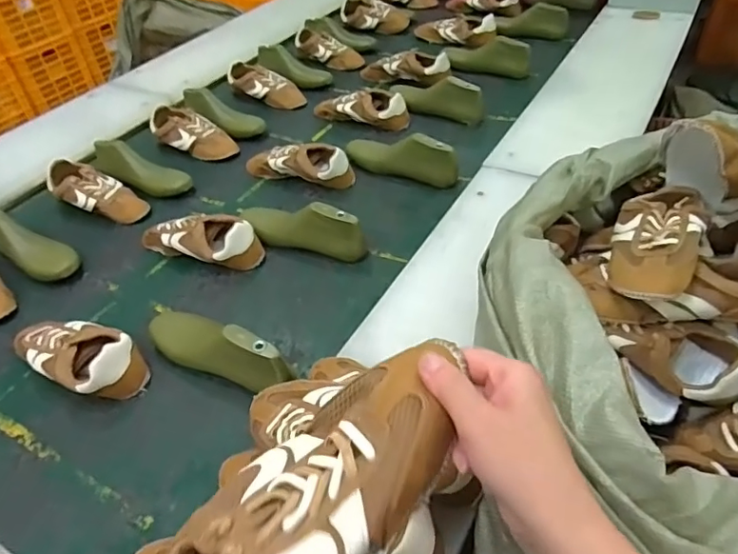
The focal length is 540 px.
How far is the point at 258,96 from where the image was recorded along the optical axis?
4.679ft

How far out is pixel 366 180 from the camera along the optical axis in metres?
1.123

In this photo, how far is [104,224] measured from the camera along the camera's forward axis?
1.100 metres

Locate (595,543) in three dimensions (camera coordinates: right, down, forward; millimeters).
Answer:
(105, 123, 251)

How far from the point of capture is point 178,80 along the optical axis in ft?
4.930

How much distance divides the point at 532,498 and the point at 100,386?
63.8cm

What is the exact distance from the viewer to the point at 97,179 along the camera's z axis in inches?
43.86

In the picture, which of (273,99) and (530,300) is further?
(273,99)

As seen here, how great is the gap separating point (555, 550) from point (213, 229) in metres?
0.821

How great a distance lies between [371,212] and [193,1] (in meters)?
1.498

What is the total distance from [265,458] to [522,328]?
24.5 cm

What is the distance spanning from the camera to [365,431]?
0.310 metres

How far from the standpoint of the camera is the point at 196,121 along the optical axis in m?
1.266

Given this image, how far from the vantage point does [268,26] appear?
1.748 meters

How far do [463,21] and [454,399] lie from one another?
1.597 metres

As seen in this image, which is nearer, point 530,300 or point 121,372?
point 530,300

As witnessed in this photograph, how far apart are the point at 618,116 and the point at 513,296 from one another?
847 millimetres

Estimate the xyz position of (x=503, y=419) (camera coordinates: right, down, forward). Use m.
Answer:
(0.069, 0.073, 0.279)

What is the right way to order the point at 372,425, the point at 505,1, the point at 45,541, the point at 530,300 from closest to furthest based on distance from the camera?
the point at 372,425 < the point at 530,300 < the point at 45,541 < the point at 505,1

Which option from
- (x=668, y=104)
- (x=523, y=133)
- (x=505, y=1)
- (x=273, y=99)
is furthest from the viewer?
(x=668, y=104)

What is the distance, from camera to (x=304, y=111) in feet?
4.688

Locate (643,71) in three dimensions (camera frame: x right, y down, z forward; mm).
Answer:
(666, -498, 1317)

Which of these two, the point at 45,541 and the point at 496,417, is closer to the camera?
the point at 496,417
